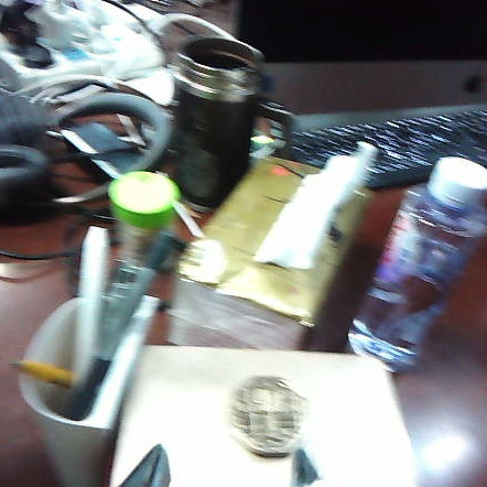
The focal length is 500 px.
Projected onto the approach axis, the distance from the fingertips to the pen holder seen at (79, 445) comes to 0.11 m.
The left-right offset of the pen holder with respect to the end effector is 0.09 m to the left.
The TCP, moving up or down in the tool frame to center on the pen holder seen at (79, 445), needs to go 0.13 m down.
